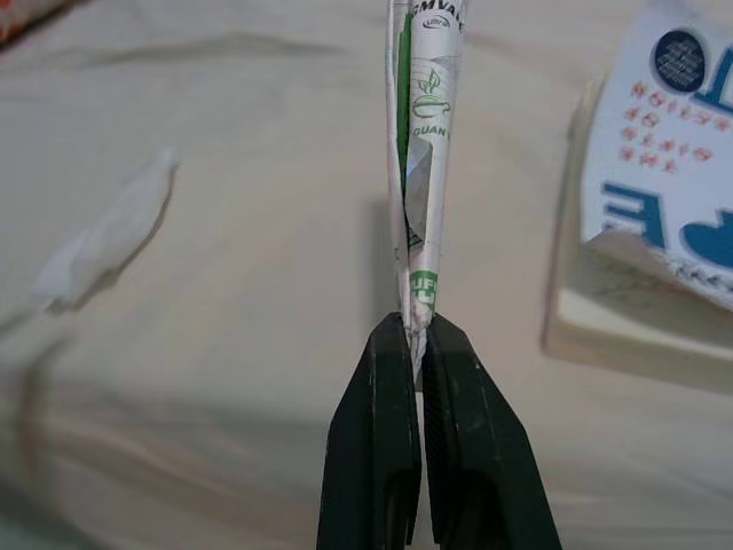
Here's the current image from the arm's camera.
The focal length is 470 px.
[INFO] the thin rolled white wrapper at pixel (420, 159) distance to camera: 0.120 m
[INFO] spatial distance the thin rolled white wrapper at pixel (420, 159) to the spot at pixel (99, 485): 0.263 m
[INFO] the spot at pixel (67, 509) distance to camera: 0.277 m
